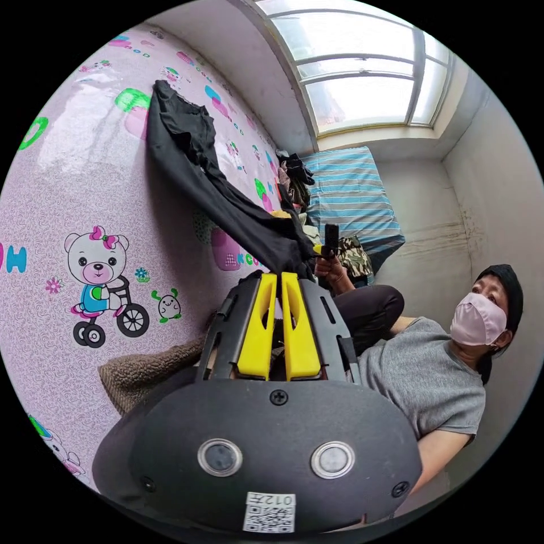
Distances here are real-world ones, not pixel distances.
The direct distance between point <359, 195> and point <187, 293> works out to 1.754 m.
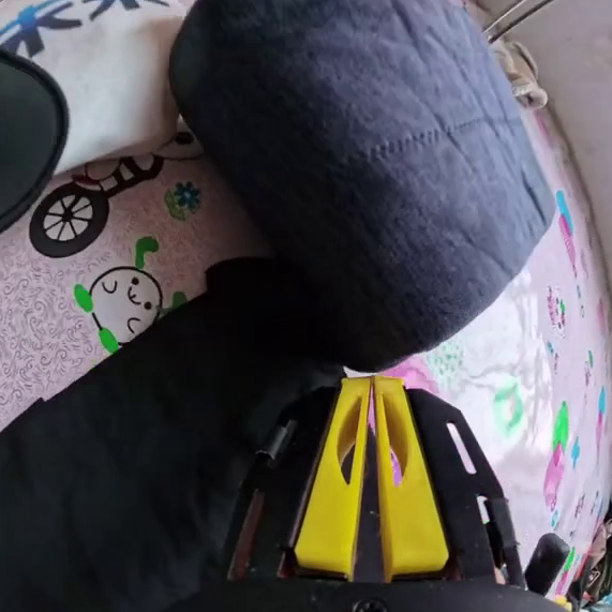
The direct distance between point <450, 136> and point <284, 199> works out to 0.098 m.
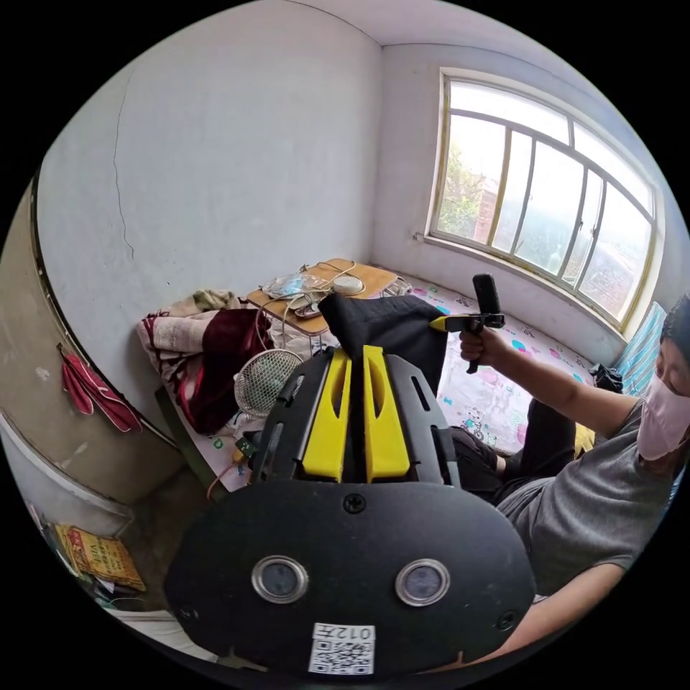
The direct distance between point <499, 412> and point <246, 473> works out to 1.167 m.
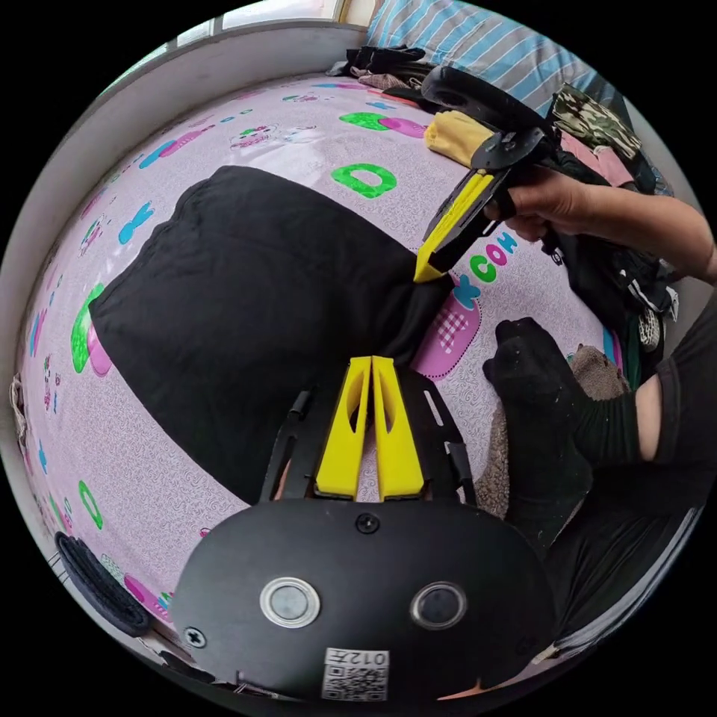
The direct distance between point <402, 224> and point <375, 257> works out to 0.086 m.
